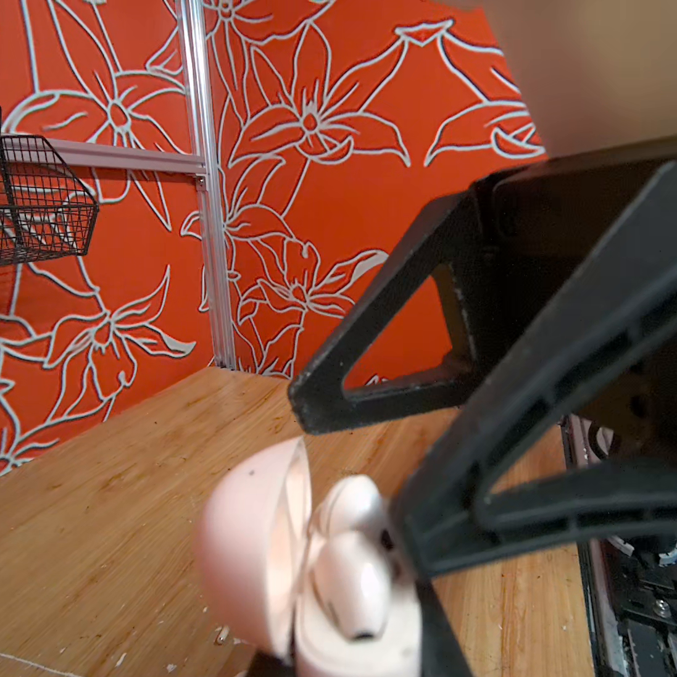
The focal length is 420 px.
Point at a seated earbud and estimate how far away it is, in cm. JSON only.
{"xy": [353, 572], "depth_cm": 7.1}
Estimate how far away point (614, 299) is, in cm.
7.1
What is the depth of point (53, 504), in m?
0.50
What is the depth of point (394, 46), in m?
0.68
